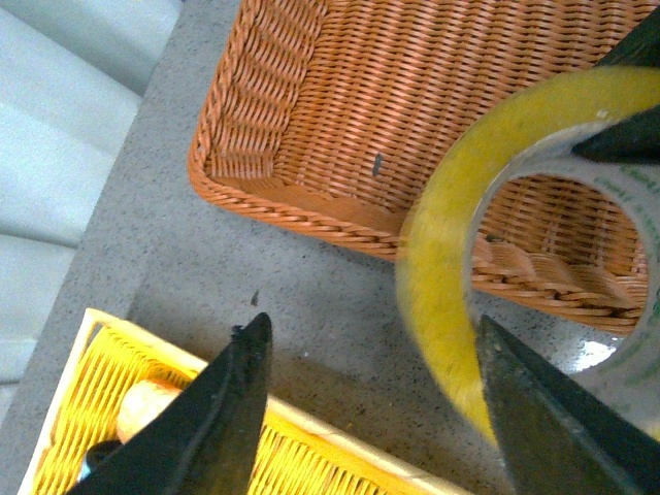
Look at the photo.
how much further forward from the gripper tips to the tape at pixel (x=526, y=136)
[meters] 0.039 meters
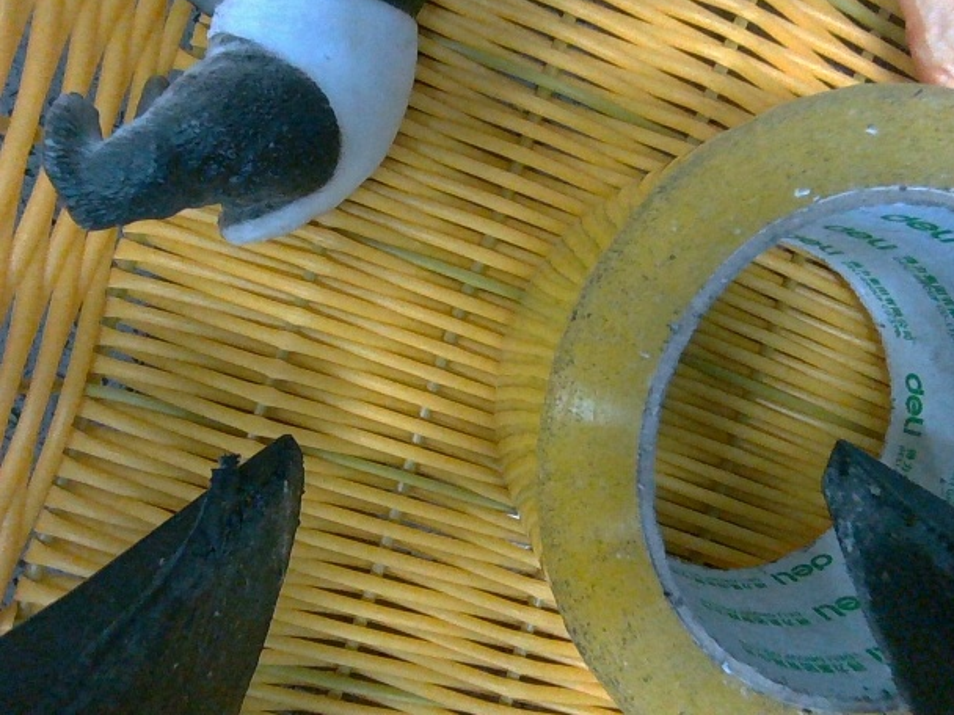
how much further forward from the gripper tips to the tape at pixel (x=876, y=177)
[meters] 0.011 meters
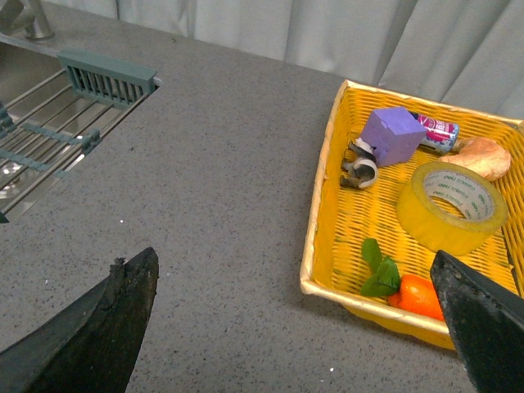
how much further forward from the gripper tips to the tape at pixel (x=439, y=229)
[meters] 0.222 meters
